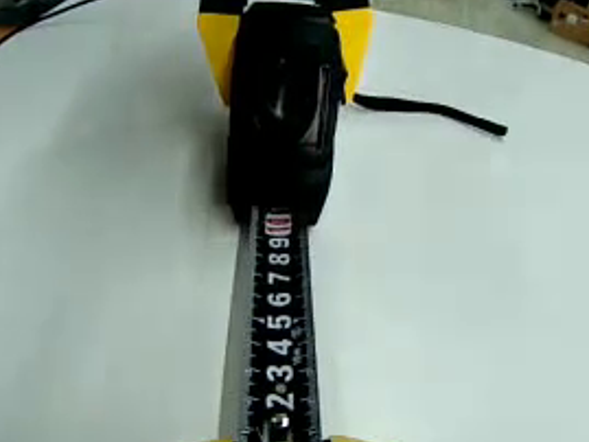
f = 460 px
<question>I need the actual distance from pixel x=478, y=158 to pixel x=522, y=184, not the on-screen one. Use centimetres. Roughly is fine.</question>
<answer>I get 3 centimetres.</answer>
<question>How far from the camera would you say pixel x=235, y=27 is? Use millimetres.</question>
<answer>203 millimetres, roughly.</answer>
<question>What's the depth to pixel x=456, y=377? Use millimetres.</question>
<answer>The depth is 158 millimetres.</answer>
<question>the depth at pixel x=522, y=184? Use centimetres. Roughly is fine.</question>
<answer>Maybe 26 centimetres.</answer>
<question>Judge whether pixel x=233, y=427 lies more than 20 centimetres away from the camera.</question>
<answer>No.</answer>
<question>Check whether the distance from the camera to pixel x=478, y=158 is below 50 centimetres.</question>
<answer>Yes.</answer>
